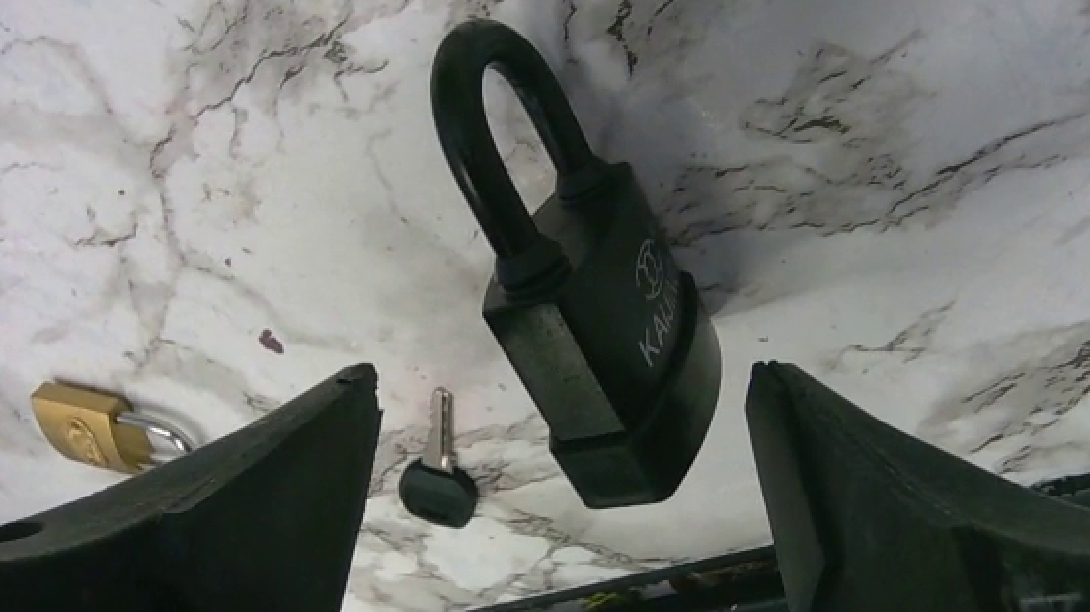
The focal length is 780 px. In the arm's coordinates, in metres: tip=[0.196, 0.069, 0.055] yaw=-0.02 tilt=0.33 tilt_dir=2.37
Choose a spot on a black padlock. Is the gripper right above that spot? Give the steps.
Black padlock: pixel (603, 328)
Spot straight below the gripper: (568, 385)
Gap right in the image ≈ 0.009 m
Gap up in the image ≈ 0.018 m
Image right, in the arm's axes = (cos(yaw), sin(yaw)) = (cos(-0.02), sin(-0.02)) = (1.000, -0.020)
Image up, in the arm's axes = (-sin(yaw), cos(yaw)) = (0.020, 1.000)
Move = gap right * image right + gap up * image up = 0.009 * (1.000, -0.020) + 0.018 * (0.020, 1.000) = (0.009, 0.018) m
Target = tip + move = (0.196, 0.069) + (0.009, 0.018) = (0.205, 0.087) m
Length of the move = sqrt(0.009^2 + 0.018^2) = 0.02012 m
Lined up (within 0.02 m)? 0.02012 >= 0.02, so no
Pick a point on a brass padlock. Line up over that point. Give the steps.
Brass padlock: pixel (93, 427)
Spot straight below the gripper: (568, 385)
Gap right in the image ≈ -0.187 m
Gap up in the image ≈ -0.093 m
Image right, in the arm's axes = (cos(yaw), sin(yaw)) = (cos(-0.02), sin(-0.02)) = (1.000, -0.020)
Image up, in the arm's axes = (-sin(yaw), cos(yaw)) = (0.020, 1.000)
Move = gap right * image right + gap up * image up = -0.187 * (1.000, -0.020) + (-0.093) * (0.020, 1.000) = (-0.189, -0.089) m
Target = tip + move = (0.196, 0.069) + (-0.189, -0.089) = (0.007, -0.020) m
Length of the move = sqrt((-0.189)^2 + (-0.089)^2) = 0.209 m
Lined up before the move (within 0.02 m)? 0.209 >= 0.02, so no
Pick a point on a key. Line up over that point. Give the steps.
Key: pixel (437, 490)
Spot straight below the gripper: (568, 385)
Gap right in the image ≈ -0.060 m
Gap up in the image ≈ -0.100 m
Image right, in the arm's axes = (cos(yaw), sin(yaw)) = (cos(-0.02), sin(-0.02)) = (1.000, -0.020)
Image up, in the arm's axes = (-sin(yaw), cos(yaw)) = (0.020, 1.000)
Move = gap right * image right + gap up * image up = -0.060 * (1.000, -0.020) + (-0.100) * (0.020, 1.000) = (-0.062, -0.099) m
Target = tip + move = (0.196, 0.069) + (-0.062, -0.099) = (0.134, -0.030) m
Length of the move = sqrt((-0.062)^2 + (-0.099)^2) = 0.117 m
Lined up before the move (within 0.02 m)? 0.117 >= 0.02, so no
